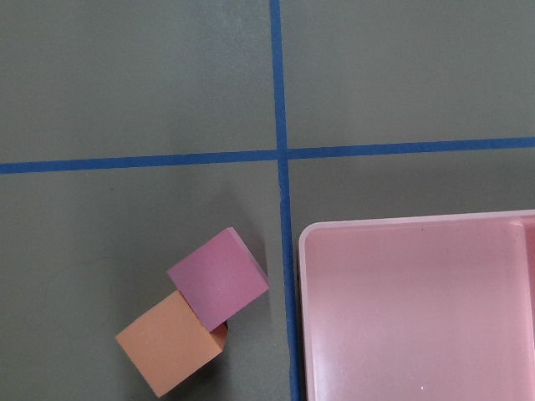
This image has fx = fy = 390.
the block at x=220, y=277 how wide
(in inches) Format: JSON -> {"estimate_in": 2.5}
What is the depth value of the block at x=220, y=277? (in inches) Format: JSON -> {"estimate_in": 12.2}
